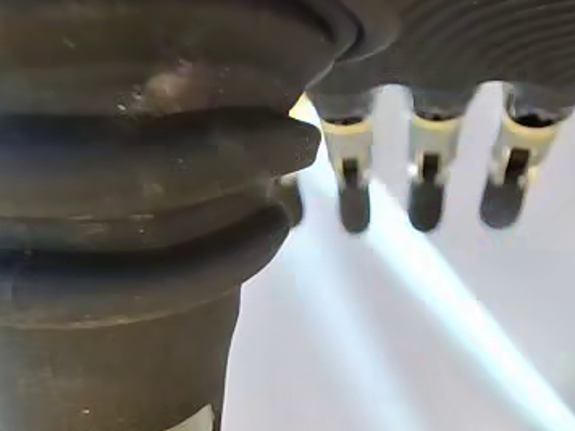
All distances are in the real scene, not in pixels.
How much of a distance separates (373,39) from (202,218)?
0.034 metres

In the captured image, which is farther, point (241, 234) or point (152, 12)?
point (241, 234)

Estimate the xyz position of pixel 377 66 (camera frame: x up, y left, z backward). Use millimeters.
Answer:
(27, -17, -93)

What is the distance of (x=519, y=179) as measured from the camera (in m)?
0.154

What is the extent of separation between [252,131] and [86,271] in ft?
0.085

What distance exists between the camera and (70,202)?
56mm

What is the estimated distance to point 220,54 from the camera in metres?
0.057

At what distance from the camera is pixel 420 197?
17.7 centimetres

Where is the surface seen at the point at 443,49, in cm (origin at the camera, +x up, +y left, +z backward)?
(2.8, -2.6, -8.4)

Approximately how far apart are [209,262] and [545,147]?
117mm

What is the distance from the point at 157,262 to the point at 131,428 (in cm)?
2.9

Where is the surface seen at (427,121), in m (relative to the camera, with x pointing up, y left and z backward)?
(0.026, -0.039, -0.136)

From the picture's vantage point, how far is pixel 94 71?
0.171ft

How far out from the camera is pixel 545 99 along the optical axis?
9.6cm

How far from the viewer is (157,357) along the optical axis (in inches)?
2.80

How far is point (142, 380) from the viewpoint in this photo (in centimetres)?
7.2

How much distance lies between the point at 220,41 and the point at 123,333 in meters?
0.039

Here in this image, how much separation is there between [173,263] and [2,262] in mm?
19

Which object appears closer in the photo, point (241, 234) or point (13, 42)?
point (13, 42)

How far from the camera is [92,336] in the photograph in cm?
6.7
